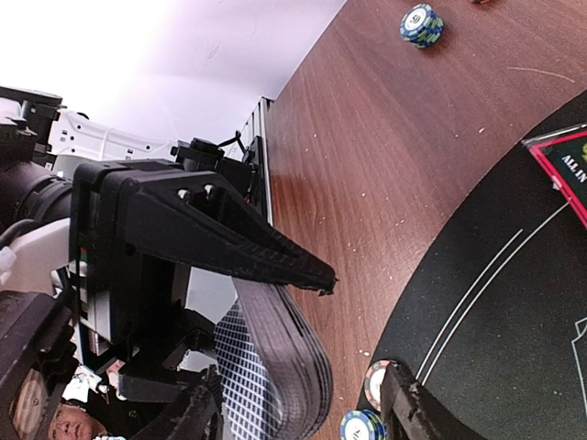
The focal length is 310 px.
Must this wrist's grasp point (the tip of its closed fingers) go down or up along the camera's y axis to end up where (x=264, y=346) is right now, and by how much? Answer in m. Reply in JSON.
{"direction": "up", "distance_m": 0.022}

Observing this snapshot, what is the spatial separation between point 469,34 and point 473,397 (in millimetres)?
273

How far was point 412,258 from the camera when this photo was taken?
0.220 metres

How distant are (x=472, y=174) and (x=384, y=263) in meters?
0.099

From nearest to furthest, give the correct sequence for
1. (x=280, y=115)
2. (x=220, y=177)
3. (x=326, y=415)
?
(x=326, y=415) < (x=220, y=177) < (x=280, y=115)

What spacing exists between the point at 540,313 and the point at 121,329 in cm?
20.5

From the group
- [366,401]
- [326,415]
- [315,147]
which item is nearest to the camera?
[326,415]

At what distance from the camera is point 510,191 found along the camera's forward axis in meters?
0.160

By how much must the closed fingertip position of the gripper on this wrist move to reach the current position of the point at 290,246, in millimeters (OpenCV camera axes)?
(-5, -43, 30)

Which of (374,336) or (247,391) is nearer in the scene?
(247,391)

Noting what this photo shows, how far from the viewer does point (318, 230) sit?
0.336m

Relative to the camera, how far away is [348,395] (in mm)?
235

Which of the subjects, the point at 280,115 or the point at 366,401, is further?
the point at 280,115

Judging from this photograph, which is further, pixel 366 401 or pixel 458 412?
pixel 366 401

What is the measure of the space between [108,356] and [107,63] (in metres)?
0.623

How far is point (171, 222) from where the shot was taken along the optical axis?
9.3 centimetres

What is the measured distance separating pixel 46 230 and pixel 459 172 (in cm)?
23.8

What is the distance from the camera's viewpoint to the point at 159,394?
4.42 inches

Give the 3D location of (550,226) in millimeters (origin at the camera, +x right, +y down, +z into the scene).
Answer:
(140, 5, 133)

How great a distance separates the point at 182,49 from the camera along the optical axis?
0.514 meters

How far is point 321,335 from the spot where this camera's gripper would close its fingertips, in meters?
0.204

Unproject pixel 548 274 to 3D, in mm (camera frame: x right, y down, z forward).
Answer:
(135, 31, 129)

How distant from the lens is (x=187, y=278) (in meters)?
0.163

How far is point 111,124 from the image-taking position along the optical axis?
631 millimetres

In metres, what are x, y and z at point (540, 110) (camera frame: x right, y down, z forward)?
(0.154, -0.068, 0.148)

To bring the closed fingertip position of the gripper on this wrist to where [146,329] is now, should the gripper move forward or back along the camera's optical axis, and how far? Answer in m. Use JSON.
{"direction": "forward", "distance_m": 0.043}

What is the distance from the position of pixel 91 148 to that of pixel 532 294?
493 millimetres
